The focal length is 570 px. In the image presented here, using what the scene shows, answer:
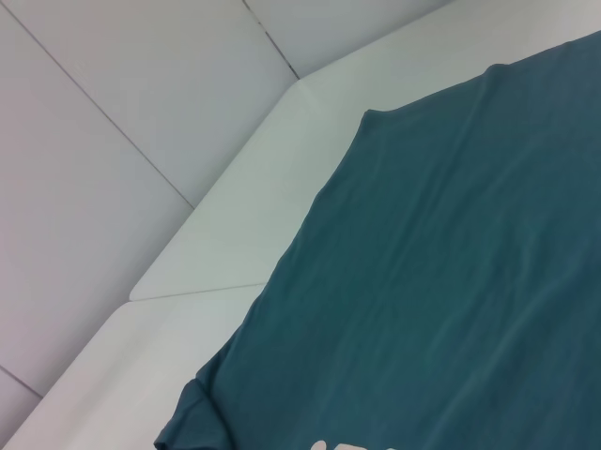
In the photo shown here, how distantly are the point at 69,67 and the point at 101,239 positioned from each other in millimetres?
259

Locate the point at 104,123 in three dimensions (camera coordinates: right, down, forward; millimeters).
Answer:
(-312, -162, 888)

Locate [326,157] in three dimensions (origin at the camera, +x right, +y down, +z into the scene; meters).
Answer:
(0.028, -0.095, 0.768)

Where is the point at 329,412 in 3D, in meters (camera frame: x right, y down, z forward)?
(0.016, 0.130, 0.402)

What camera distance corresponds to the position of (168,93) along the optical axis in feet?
3.192

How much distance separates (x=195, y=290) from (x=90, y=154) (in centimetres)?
31.1

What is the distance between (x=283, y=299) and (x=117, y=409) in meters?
0.222

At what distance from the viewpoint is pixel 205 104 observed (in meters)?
1.029

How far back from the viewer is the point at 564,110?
49.6 centimetres

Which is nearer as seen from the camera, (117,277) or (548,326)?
(548,326)

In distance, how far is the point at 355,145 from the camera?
2.353 feet

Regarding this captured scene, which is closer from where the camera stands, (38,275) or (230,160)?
(38,275)

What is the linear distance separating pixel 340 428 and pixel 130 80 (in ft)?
2.375

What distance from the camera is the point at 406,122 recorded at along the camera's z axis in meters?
0.682

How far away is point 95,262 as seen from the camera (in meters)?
0.873

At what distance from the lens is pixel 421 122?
2.155 feet

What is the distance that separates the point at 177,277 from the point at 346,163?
287 mm

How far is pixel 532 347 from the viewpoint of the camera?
0.336 meters

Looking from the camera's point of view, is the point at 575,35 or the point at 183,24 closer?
the point at 575,35

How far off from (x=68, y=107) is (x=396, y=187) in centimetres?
53.6

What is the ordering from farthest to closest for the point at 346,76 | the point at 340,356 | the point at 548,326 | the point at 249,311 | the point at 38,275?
the point at 346,76
the point at 38,275
the point at 249,311
the point at 340,356
the point at 548,326

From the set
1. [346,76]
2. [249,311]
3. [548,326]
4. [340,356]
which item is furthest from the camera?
[346,76]

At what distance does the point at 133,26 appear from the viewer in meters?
0.930
